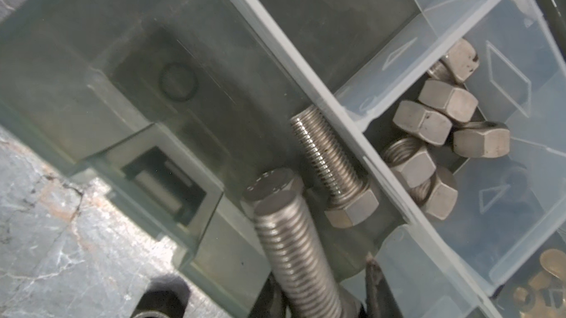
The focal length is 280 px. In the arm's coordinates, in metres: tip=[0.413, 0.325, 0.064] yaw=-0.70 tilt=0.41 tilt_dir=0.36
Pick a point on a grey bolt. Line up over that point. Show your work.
Grey bolt: pixel (353, 204)
Spot straight below the gripper: (333, 290)
Offset right in the image ≈ 0.014 m
Offset up in the image ≈ 0.019 m
Image right, in the arm's axes = (cos(yaw), sin(yaw)) = (cos(-0.70), sin(-0.70)) = (0.765, -0.644)
Image up, in the arm's axes = (-sin(yaw), cos(yaw)) = (0.644, 0.765)
Move = offset right × image right + offset up × image up = 0.014 × (0.765, -0.644) + 0.019 × (0.644, 0.765) = (0.023, 0.006) m
New position = tip + move = (0.413, 0.325) + (0.023, 0.006) = (0.436, 0.331) m
Length of the move = √(0.023² + 0.006²) = 0.024 m
Lined up already (within 0.02 m)? 0.024 ≥ 0.02, so no
